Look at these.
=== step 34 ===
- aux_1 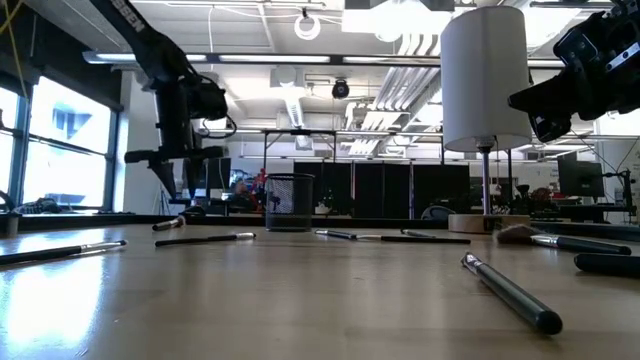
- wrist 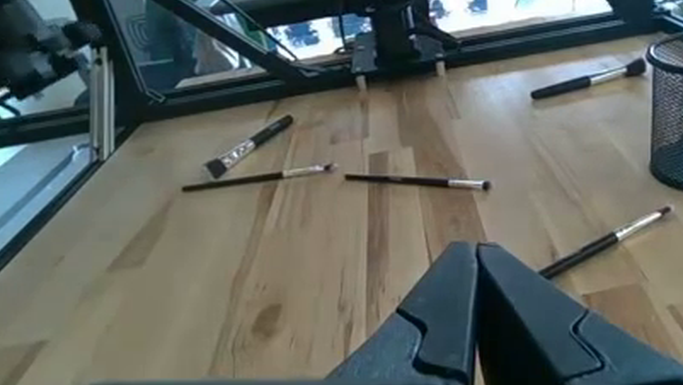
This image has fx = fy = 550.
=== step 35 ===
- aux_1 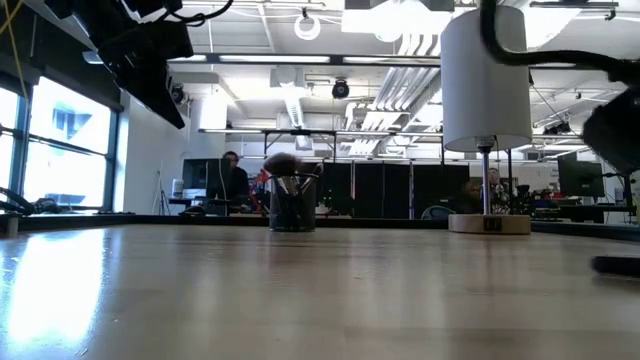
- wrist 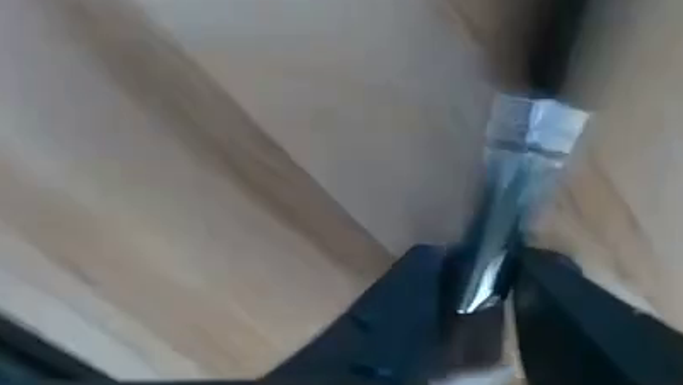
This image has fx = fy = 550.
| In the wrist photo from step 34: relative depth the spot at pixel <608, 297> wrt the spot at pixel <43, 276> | -18 cm |
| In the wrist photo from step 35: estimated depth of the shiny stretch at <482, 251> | 9 cm |
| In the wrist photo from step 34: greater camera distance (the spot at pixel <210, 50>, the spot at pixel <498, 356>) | the spot at pixel <210, 50> |
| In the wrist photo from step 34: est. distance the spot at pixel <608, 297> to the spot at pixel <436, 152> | 25 cm |
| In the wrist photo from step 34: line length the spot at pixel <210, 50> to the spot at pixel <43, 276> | 47 cm |
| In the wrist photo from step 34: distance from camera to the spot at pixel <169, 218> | 53 cm |
